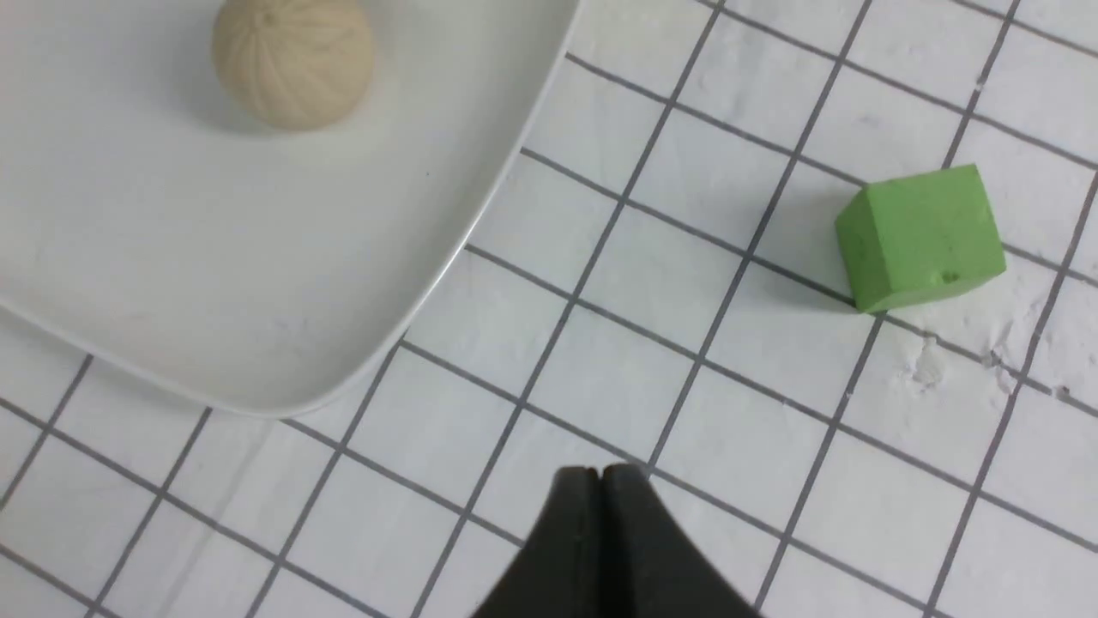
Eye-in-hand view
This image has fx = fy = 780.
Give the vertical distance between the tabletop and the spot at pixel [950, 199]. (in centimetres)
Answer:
approx. 3.5 cm
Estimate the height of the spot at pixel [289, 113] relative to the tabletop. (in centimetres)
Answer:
approx. 3.3 cm
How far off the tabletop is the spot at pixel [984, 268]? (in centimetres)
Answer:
approx. 3.5 cm
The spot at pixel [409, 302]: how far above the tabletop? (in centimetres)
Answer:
approx. 2.2 cm
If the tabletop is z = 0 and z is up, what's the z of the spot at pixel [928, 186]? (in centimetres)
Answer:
approx. 3.5 cm
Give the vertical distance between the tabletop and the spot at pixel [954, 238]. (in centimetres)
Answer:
approx. 3.5 cm
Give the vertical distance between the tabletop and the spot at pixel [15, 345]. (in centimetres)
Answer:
approx. 0.0 cm
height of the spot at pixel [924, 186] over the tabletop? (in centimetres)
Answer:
approx. 3.5 cm
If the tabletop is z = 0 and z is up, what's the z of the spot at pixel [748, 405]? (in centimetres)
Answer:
approx. 0.0 cm
